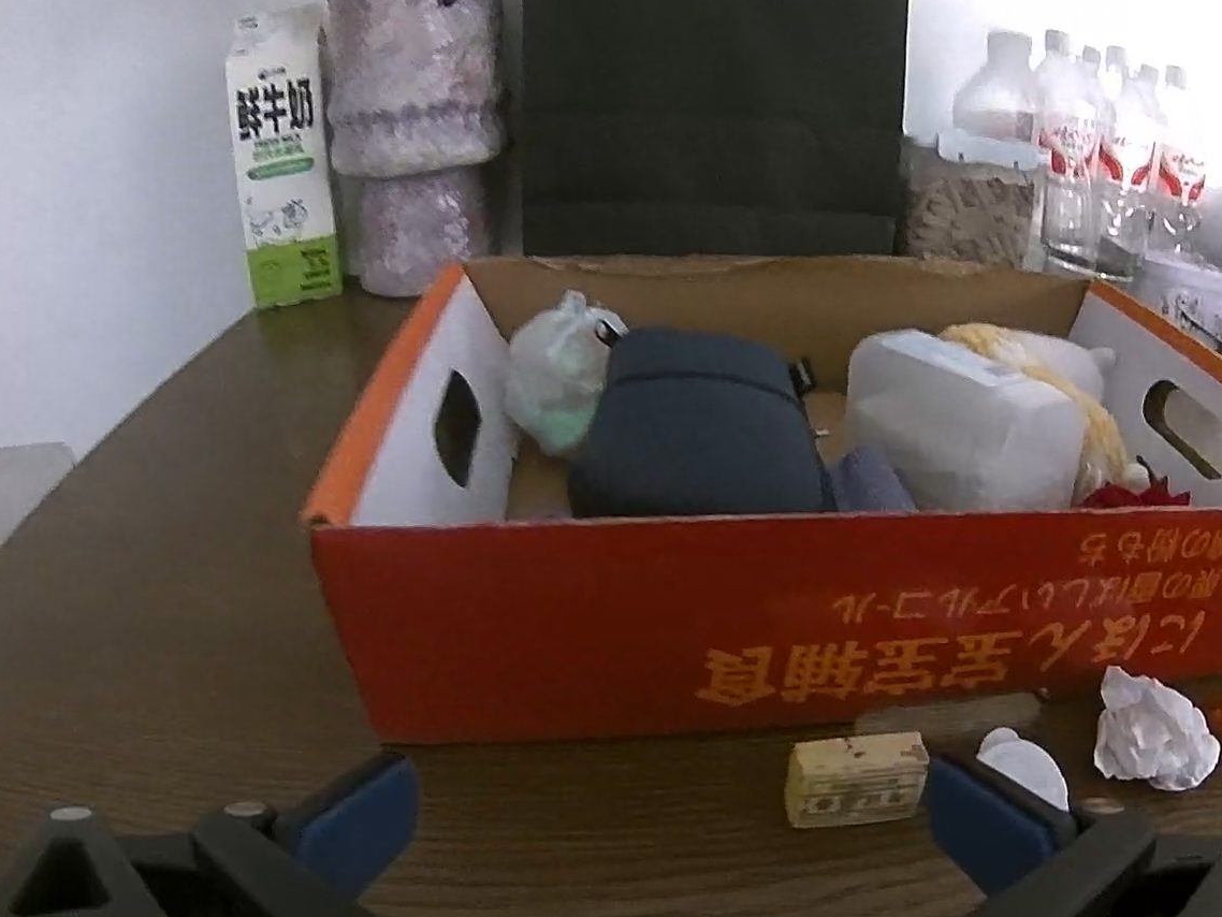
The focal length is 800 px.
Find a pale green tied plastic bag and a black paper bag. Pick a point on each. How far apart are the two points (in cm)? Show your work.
Pale green tied plastic bag: at (558, 374), depth ~ 29.6 cm
Black paper bag: at (712, 47), depth ~ 43.9 cm
Difference in the image plane ~ 26.7 cm
Depth difference = 43.9 - 29.6 = 14.3 cm
Distance = sqrt(difference in the image plane**2 + depth difference**2) = sqrt(26.7**2 + 14.3**2) = 30.3 cm
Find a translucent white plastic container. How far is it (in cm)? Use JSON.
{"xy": [959, 435], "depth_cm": 24.7}
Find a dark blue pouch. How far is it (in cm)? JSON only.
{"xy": [698, 423], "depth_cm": 22.5}
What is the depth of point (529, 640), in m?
0.181
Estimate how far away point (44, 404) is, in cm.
67.5
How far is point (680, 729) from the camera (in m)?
0.205
